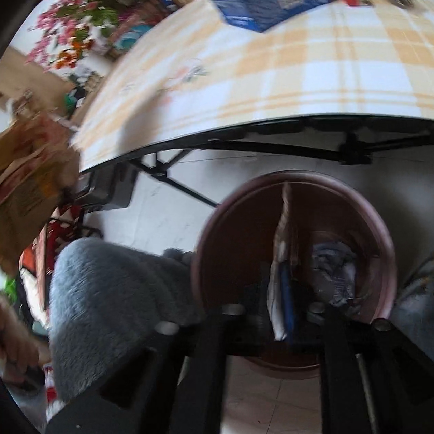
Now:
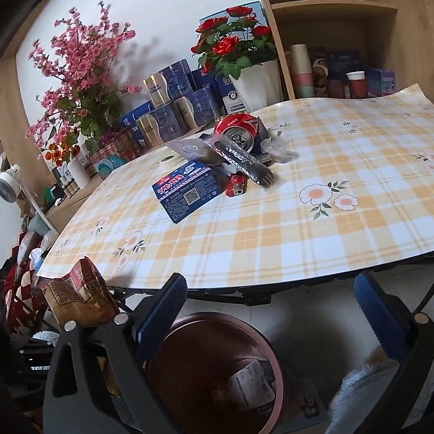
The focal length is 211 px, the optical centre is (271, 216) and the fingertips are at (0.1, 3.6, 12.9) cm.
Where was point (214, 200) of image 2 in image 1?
[323, 8]
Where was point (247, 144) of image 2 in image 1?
out of view
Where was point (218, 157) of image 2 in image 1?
out of view
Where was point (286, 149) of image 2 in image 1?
out of view
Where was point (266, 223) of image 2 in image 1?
out of view
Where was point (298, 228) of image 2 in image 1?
out of view
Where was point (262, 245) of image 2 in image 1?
out of view
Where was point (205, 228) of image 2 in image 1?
[328, 32]
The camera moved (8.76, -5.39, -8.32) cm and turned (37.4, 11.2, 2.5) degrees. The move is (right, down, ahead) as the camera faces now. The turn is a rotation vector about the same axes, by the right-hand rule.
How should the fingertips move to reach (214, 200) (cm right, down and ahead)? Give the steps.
Same point in image 1: (323, 8)
Lens distortion: too large to triangulate
Depth ≈ 28.5 cm
Right of the camera ≈ -8.0 cm
Down from the camera ≈ -2.3 cm
Offset = (right, down, depth) - fingertips = (-8.0, -2.3, 28.5) - (0.1, 3.6, 12.9) = (-8.1, -5.9, 15.6) cm
Would closing now pinch that exact spot? no
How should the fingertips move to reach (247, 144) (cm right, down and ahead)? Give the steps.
Same point in image 1: out of view, so can't triangulate
Depth ≈ 31.6 cm
Right of the camera ≈ -3.8 cm
Down from the camera ≈ -11.4 cm
Offset = (right, down, depth) - fingertips = (-3.8, -11.4, 31.6) - (0.1, 3.6, 12.9) = (-3.9, -15.0, 18.7) cm
Would closing now pinch that exact spot? no
